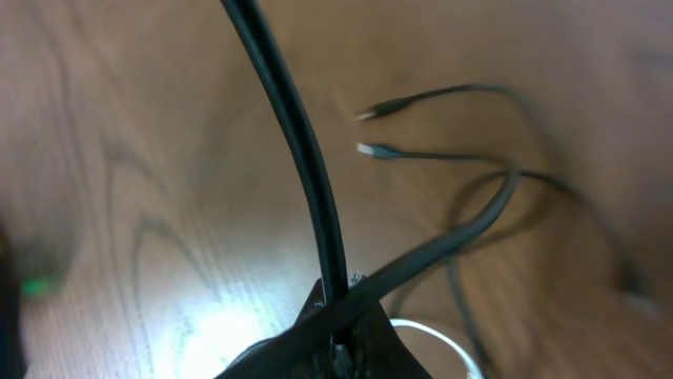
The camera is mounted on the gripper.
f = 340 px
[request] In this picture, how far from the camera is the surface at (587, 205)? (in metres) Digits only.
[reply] 0.270
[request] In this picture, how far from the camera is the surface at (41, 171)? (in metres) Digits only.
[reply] 0.376
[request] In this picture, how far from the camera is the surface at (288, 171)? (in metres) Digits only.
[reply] 0.323
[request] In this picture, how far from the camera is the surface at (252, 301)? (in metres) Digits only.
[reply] 0.297
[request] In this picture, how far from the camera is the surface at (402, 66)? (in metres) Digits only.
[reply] 0.330
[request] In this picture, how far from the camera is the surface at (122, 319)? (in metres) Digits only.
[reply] 0.314
